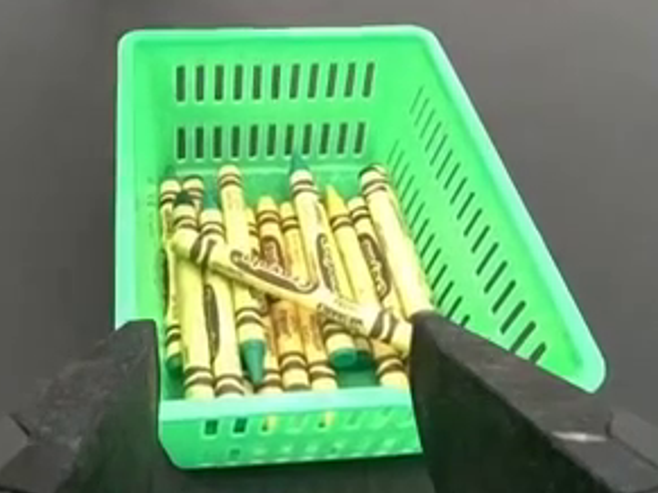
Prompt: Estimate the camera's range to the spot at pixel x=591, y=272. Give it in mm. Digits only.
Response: 286

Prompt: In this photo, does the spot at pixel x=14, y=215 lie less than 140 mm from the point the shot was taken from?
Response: No

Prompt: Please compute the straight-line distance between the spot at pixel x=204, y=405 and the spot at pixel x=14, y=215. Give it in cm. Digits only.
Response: 13.9

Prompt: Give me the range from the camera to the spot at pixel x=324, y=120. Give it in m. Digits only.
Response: 0.285

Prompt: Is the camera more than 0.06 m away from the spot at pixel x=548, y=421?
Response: Yes

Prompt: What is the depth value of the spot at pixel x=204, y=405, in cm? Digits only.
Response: 16.7

